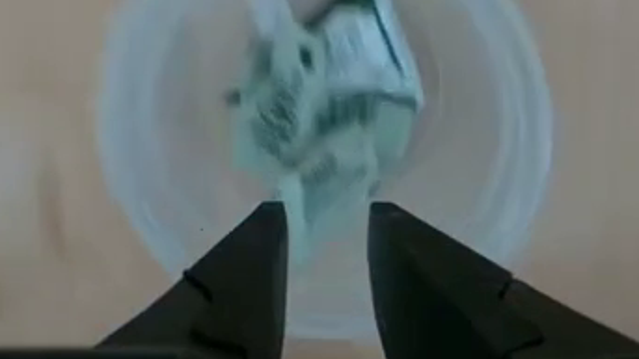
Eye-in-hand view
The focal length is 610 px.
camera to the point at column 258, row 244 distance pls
86 mm.
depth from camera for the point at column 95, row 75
207 mm.
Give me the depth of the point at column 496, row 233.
206 mm.
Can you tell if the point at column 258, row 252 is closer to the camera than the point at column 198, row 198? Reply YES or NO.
YES.
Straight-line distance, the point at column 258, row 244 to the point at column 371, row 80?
92 mm.
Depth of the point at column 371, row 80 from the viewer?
167 mm.
